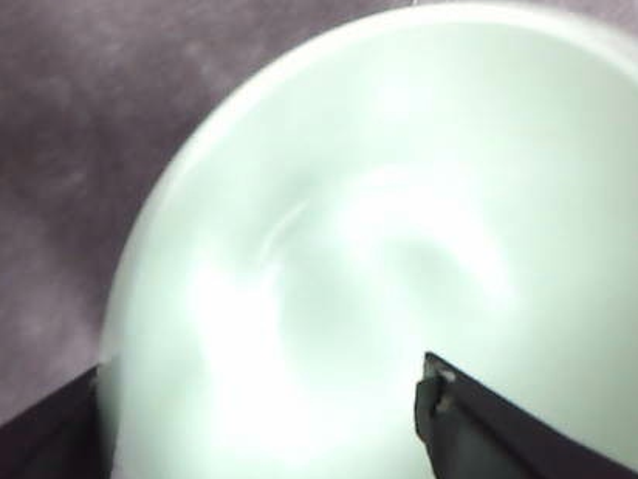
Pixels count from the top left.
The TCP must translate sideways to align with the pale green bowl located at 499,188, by 6.4 cm right.
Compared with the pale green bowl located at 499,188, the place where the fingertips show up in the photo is lower.
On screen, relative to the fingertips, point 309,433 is lower.
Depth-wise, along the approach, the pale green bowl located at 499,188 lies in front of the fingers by 7.4 cm.
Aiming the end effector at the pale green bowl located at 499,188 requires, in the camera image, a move up.
